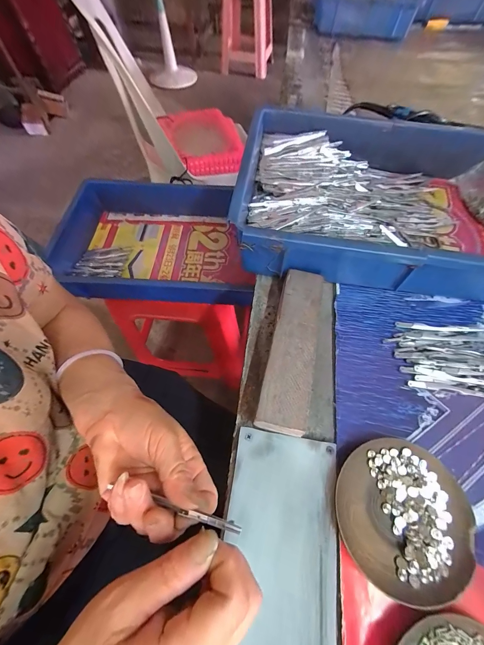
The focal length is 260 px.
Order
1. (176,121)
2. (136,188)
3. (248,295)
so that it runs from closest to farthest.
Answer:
(248,295), (136,188), (176,121)

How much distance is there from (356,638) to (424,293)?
350mm

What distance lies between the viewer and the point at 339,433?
24.7 centimetres

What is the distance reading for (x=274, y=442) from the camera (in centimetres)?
23.7

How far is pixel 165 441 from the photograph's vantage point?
0.19 m

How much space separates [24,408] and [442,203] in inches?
24.03

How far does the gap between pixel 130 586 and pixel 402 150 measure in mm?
616

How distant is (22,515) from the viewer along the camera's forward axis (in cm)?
20.8

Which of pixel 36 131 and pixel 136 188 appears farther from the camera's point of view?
pixel 36 131

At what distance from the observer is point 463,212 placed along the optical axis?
0.42 metres

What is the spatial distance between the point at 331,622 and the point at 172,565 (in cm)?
14.5

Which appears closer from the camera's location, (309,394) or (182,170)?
(309,394)

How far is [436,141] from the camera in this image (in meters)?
0.42

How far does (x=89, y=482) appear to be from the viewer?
0.28 metres

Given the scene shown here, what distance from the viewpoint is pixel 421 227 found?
383mm

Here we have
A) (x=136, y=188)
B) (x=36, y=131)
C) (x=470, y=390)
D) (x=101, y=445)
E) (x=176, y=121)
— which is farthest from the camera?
(x=36, y=131)

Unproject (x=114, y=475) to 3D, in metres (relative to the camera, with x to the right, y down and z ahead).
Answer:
(-0.097, 0.118, 0.192)

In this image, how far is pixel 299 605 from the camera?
18.0 centimetres

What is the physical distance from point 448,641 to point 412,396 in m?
0.19

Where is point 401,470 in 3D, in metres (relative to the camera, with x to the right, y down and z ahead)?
(0.147, 0.137, 0.220)

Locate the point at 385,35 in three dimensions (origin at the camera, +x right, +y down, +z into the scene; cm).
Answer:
(45.0, -88.2, 84.1)

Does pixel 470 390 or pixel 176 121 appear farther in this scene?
pixel 176 121

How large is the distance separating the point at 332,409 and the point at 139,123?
1039 millimetres
